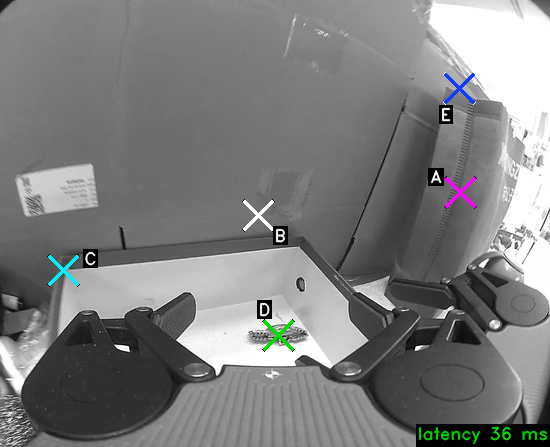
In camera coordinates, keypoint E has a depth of 32 cm.
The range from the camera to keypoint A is 28 cm.
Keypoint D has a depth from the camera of 29 cm.
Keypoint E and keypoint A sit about 23 cm from each other.
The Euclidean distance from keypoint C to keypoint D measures 25 cm.
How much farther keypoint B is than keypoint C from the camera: 10 cm.
